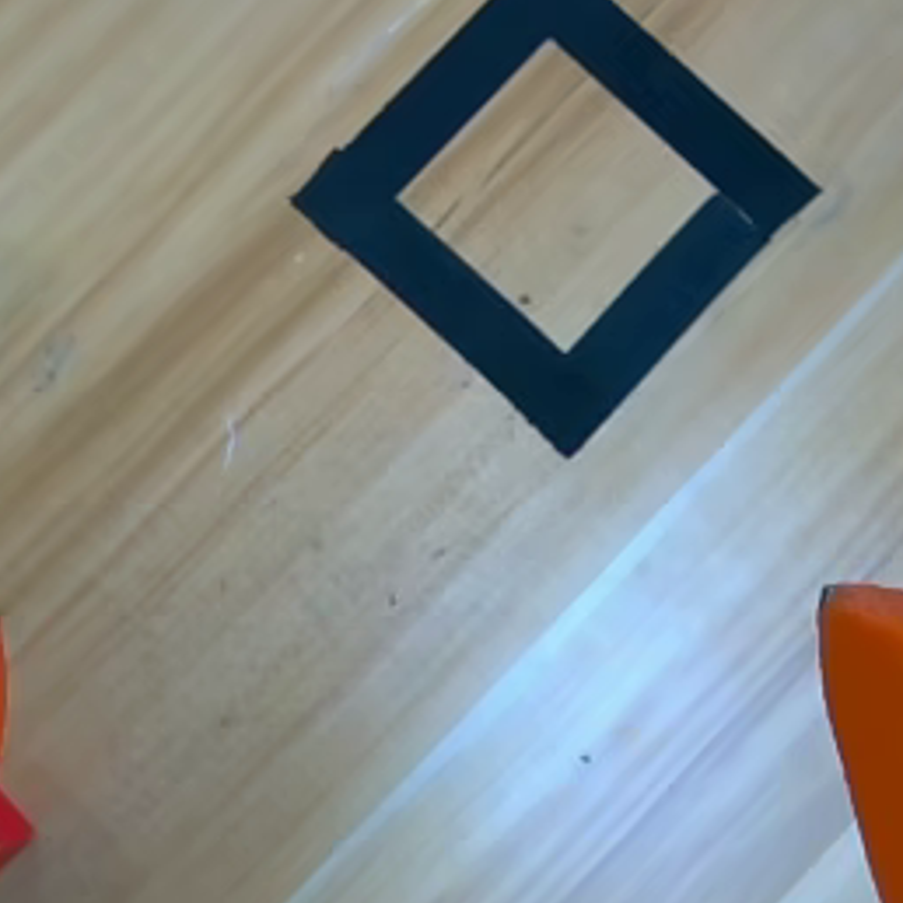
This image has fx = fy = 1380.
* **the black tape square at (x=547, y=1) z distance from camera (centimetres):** 37.8
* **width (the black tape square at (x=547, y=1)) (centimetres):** 10.0
